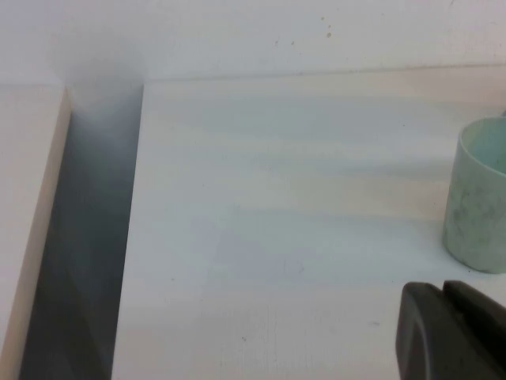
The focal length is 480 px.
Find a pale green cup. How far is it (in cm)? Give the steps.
Position in the image: (479, 206)
Endpoints: (474, 121), (474, 269)
Span in the image = 269 - 121 = 148 px
True span: about 10.2 cm
Distance from the camera = focal length * true span / span in the image = 480 * 10.2 / 148 = 33.1 cm
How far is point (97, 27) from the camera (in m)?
0.58
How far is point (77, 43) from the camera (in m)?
0.59
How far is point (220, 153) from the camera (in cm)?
47.8
